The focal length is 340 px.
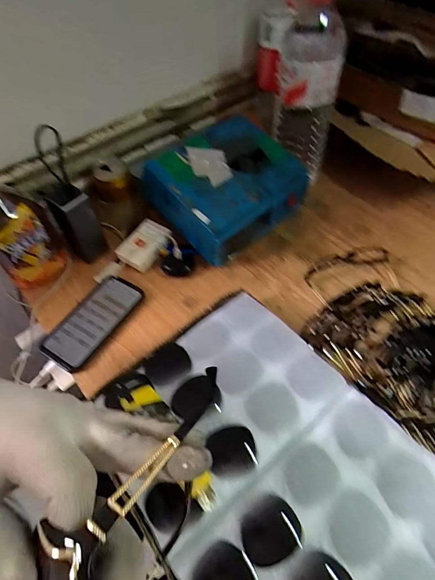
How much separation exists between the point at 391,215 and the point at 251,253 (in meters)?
0.307

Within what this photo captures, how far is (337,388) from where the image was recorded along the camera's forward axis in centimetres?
40.8

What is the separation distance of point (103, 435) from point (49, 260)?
1.476 feet

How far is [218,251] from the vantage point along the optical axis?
1.838 feet

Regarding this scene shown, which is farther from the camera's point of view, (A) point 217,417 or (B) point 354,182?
(B) point 354,182

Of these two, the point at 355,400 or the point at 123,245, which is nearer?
the point at 355,400

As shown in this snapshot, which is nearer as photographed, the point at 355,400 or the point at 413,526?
the point at 413,526

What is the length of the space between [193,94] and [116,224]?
0.953 ft

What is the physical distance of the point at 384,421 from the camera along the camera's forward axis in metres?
0.388

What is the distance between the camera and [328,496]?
1.125 feet

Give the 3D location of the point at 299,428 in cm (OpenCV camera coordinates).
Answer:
(9.4, 15.9, 38.8)

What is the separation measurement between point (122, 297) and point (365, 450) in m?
0.395

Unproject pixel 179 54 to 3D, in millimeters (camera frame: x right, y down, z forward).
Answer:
(-53, -327, 472)

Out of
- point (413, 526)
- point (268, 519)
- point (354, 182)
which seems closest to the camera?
point (413, 526)

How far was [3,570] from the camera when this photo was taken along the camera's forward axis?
0.156m

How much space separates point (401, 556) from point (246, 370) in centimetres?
22.5

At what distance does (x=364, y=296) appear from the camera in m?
0.499

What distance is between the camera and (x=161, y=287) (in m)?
0.573

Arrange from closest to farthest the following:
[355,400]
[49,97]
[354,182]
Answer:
[355,400], [49,97], [354,182]

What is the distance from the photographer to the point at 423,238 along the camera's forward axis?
0.662 metres

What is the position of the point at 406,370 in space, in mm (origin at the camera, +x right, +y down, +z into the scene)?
(245, 104, 440)

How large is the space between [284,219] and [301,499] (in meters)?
0.451

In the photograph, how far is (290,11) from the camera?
0.556 metres
